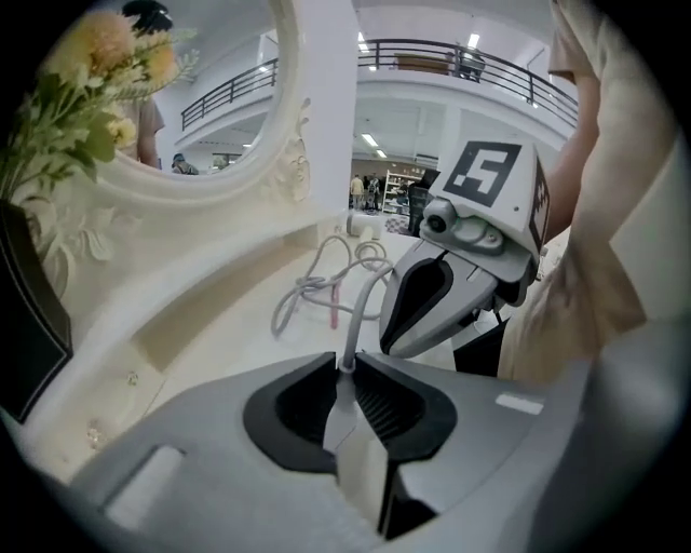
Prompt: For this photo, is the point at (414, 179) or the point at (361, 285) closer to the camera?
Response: The point at (361, 285)

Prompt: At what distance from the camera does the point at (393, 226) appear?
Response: 301.8 cm

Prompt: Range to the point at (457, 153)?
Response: 10.8 cm

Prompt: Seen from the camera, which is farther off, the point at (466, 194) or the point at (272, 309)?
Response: The point at (272, 309)

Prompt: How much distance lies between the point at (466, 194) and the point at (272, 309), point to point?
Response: 26.2 cm

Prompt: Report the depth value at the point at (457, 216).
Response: 11.2 cm

